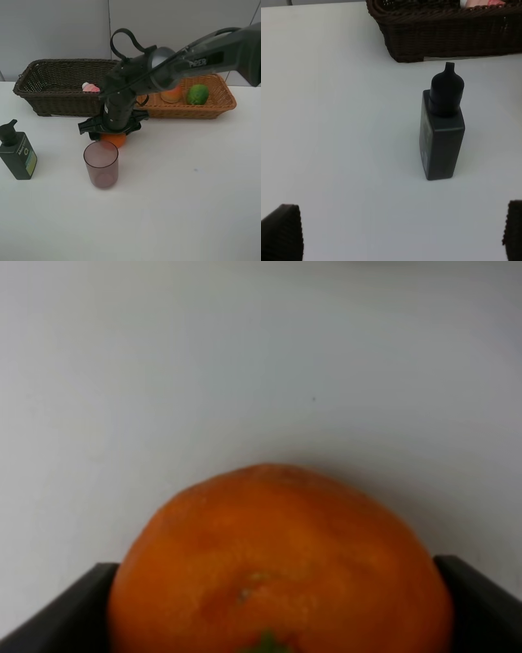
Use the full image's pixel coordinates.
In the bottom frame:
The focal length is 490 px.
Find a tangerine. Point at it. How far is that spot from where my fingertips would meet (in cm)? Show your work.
Where the fingertips would meet: at (278, 586), depth: about 12.0 cm
Tangerine: at (277, 564), depth: about 8.6 cm
Ahead = object depth - fingertip depth = 8.6 - 12.0 = -3.4 cm
Right of the fingertips: about -0.1 cm
Down from the fingertips: about -1.2 cm
Straight-line distance = sqrt(ahead^2 + right^2 + down^2) = sqrt((-3.4)^2 + (-0.1)^2 + (-1.2)^2) = 3.6 cm
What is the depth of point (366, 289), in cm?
14.6
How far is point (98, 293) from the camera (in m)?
0.149
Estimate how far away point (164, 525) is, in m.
0.098
